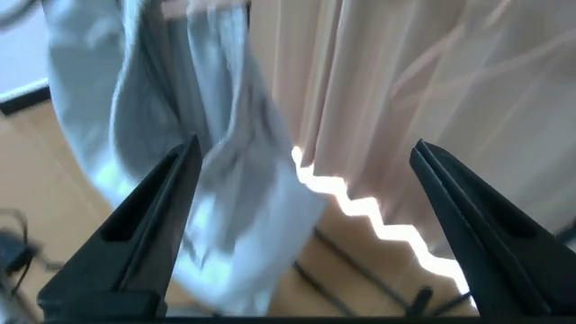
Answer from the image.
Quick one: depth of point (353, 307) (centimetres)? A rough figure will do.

about 97 centimetres

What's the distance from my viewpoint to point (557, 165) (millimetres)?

about 649 millimetres

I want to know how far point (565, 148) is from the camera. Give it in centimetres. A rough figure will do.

about 62 centimetres

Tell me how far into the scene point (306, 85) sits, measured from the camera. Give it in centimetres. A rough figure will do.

about 98 centimetres

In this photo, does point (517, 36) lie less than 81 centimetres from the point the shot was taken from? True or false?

true

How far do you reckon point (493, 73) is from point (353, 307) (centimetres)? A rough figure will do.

about 79 centimetres

